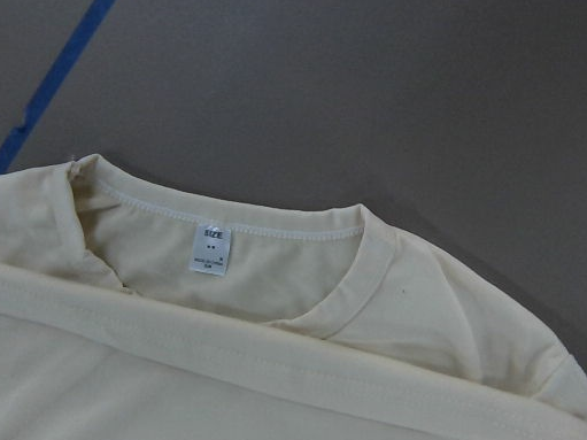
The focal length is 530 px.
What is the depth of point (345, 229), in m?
0.290
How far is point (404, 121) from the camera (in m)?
0.284
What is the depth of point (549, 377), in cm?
26.9
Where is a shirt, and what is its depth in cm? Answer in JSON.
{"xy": [188, 338], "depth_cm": 29.3}
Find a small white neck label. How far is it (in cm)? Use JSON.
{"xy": [211, 244], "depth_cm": 29.6}
